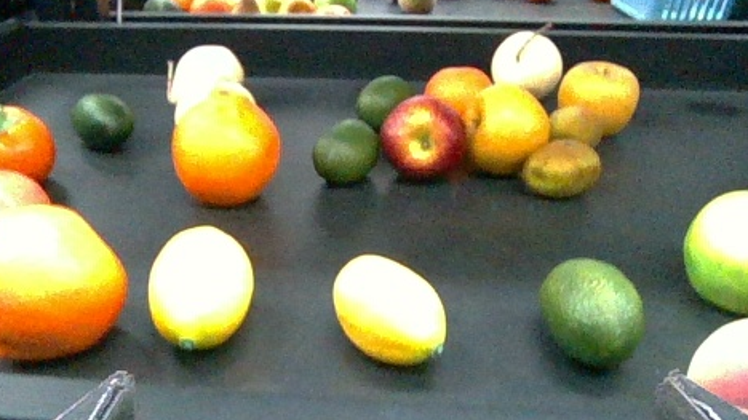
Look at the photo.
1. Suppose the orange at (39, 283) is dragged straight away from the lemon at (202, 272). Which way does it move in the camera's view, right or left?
left
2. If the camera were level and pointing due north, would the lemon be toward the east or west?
west
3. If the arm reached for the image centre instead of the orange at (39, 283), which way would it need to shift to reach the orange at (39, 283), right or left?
left
